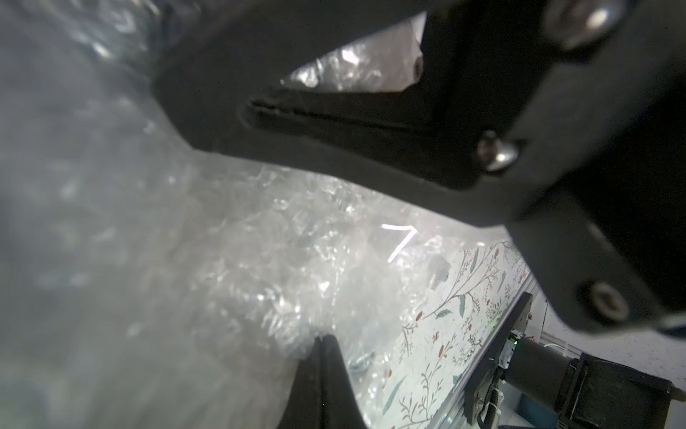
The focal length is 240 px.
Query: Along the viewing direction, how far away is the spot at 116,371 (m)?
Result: Depth: 0.065 m.
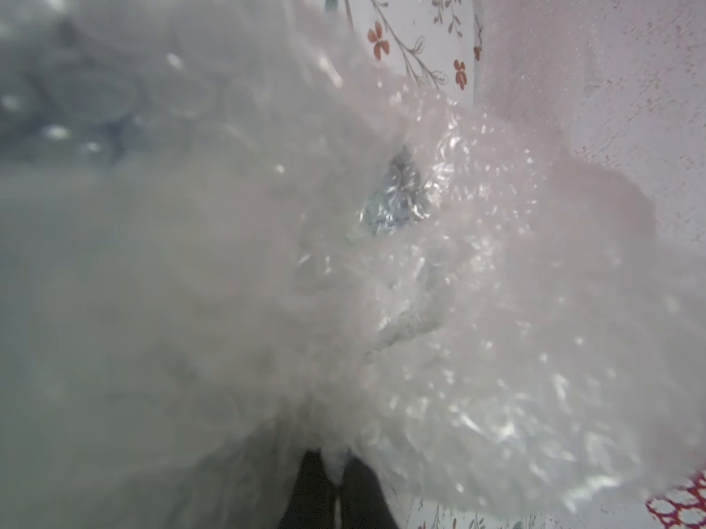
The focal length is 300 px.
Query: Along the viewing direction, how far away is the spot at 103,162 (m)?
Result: Depth: 0.057 m.
